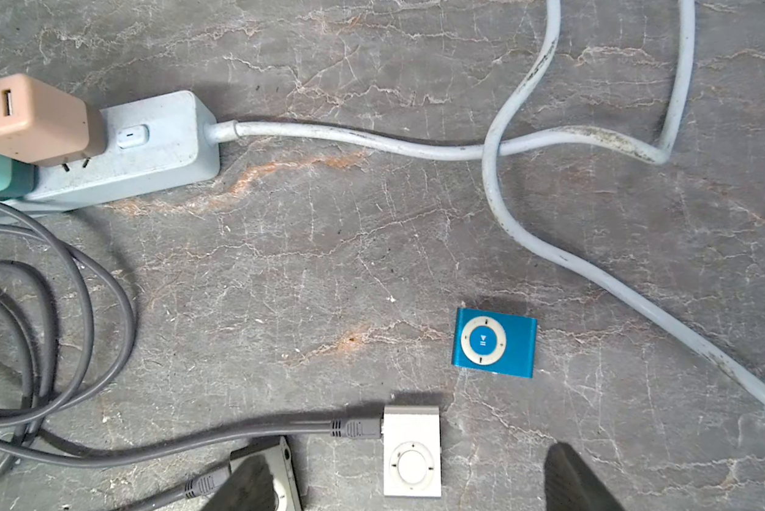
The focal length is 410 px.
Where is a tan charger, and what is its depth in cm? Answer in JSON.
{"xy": [37, 125], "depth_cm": 19.7}
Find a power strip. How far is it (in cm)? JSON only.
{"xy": [159, 153], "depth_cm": 23.2}
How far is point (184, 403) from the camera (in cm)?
23.4
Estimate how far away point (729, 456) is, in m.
0.20
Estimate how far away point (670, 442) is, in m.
0.20
